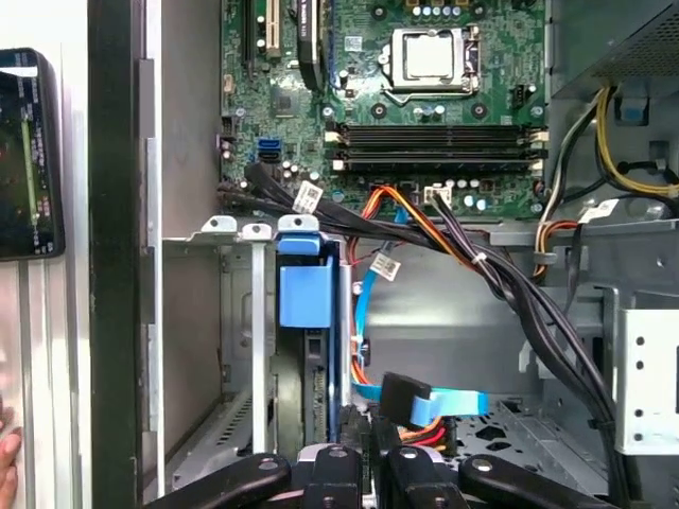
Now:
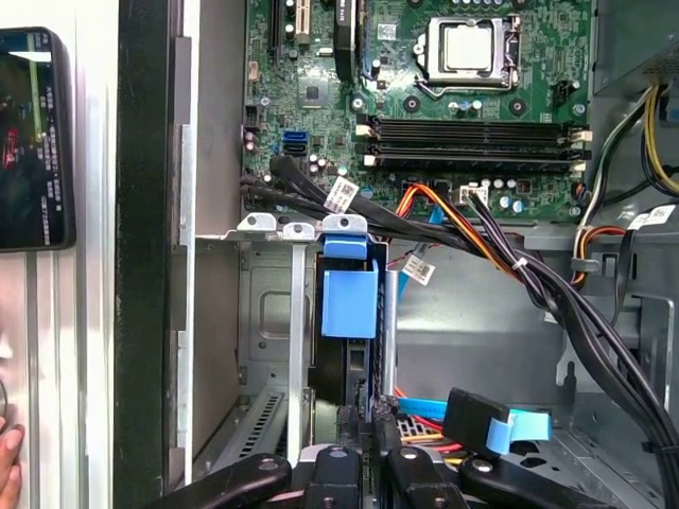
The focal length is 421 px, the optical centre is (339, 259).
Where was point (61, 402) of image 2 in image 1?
[53, 404]
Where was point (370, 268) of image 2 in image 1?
[325, 264]
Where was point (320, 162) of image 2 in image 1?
[293, 168]
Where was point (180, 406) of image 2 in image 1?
[152, 393]
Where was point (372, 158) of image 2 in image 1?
[341, 163]
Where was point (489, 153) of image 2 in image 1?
[453, 155]
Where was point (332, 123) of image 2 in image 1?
[304, 131]
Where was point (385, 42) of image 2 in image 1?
[352, 53]
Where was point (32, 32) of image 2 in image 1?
[19, 52]
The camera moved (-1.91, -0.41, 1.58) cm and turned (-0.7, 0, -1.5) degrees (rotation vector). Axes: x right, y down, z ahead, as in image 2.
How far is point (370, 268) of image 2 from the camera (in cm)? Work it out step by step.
Match in image 1: (325, 264)
Lens distortion: small
Corrected for the turn = (325, 264) rotated by (0.7, 0, 1.5) degrees = (325, 258)
Disparity in x = 325 - 370 = -45 px
Pixels from centre = 325 - 339 = -14 px
Depth = (focal length × move right - pixels from centre × move ahead) / disparity = (421 × (-1.91) - (-14) × 1.58) / (-45) = (-804.11 - (-22.12)) / (-45) = -781.99 / (-45) = 17.4 cm
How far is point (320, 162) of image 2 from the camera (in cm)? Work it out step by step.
Match in image 1: (293, 168)
Lens distortion: small
Corrected for the turn = (293, 168) rotated by (0.7, 0, 1.5) degrees = (295, 161)
Disparity in x = 295 - 320 = -25 px
Pixels from centre = 295 - 339 = -44 px
Depth = (focal length × move right - pixels from centre × move ahead) / disparity = (421 × (-1.91) - (-44) × 1.58) / (-25) = (-804.11 - (-69.52)) / (-25) = -734.59 / (-25) = 29.4 cm
